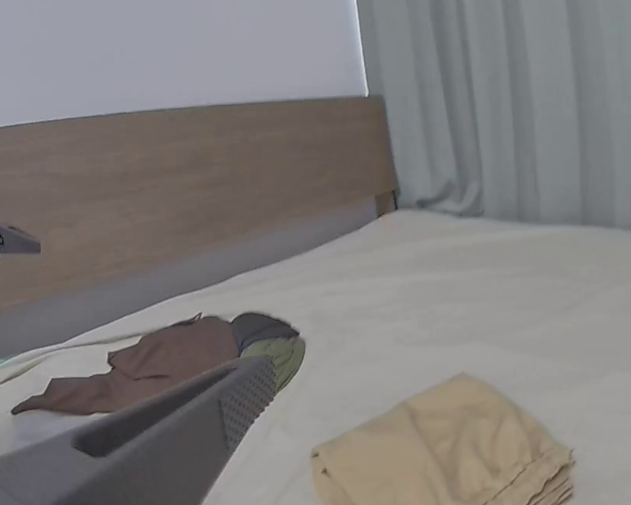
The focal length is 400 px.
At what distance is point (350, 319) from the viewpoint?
85.3 cm

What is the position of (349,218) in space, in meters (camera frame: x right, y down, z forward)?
(0.123, -0.124, 1.521)

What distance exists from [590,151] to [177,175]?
1205mm

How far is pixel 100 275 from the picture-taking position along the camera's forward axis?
3.427 ft

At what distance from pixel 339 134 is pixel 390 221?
1.213ft

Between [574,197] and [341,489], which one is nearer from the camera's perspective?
[341,489]

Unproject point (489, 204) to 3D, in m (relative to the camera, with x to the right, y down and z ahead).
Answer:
(0.600, -0.155, 1.315)

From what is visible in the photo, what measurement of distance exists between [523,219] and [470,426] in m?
1.01

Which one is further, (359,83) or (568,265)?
(359,83)

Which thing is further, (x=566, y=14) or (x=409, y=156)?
(x=409, y=156)

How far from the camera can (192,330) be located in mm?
815

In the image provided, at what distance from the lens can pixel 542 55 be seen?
95.4cm

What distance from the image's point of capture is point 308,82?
140.0 cm

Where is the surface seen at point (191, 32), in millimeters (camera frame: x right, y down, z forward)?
(-415, -632, 1136)

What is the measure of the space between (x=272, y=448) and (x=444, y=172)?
1137 mm

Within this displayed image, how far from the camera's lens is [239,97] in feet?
4.13

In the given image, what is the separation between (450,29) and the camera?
1187 millimetres

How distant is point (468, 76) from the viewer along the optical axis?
1.22 meters

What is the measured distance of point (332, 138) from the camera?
4.642 feet

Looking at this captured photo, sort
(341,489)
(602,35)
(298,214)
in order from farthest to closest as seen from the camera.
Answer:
(298,214) > (602,35) > (341,489)

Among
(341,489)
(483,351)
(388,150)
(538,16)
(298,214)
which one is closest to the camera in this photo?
(341,489)

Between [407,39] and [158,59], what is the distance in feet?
2.82

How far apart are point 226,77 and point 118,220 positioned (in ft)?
1.76
